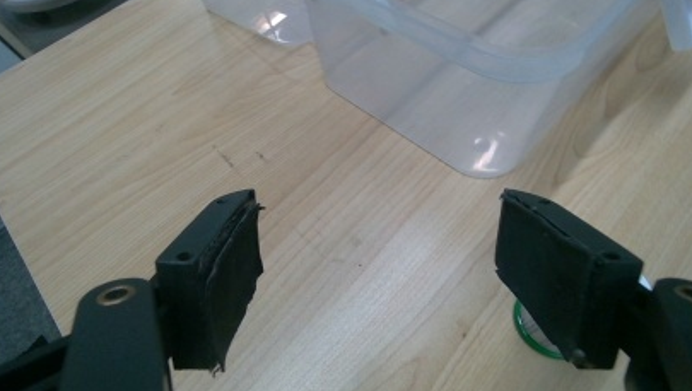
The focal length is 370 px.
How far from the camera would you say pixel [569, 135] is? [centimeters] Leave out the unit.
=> 25.1
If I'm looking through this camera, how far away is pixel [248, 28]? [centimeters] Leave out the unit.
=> 34.3
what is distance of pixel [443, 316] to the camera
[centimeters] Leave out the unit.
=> 20.1
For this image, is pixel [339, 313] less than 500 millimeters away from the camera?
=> Yes
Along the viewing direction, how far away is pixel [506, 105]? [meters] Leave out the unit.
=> 0.185
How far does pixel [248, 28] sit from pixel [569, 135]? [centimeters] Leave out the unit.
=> 28.4
